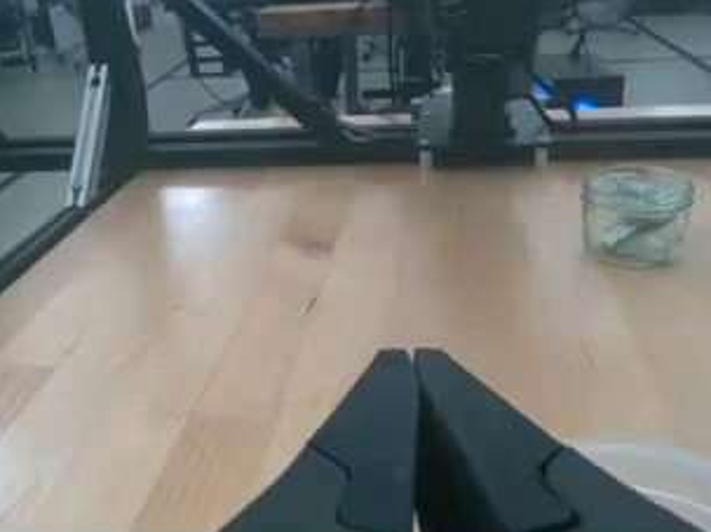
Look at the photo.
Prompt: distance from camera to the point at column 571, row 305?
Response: About 47.2 cm.

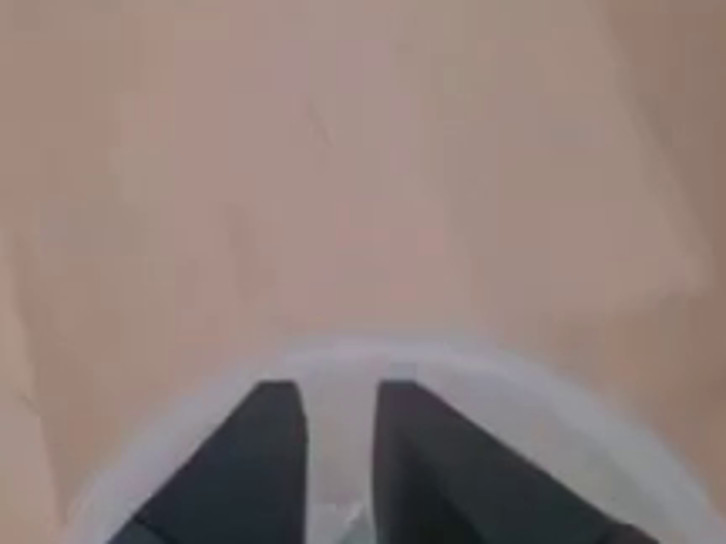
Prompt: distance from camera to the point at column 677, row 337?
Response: About 22.9 cm.

